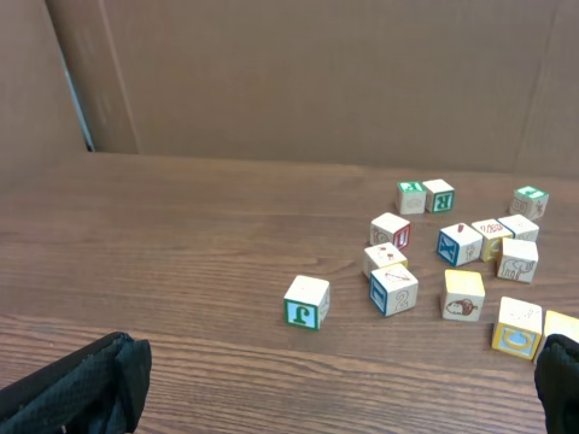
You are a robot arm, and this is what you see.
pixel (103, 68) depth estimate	702 millimetres
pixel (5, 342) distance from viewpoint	340 millimetres
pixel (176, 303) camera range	365 millimetres
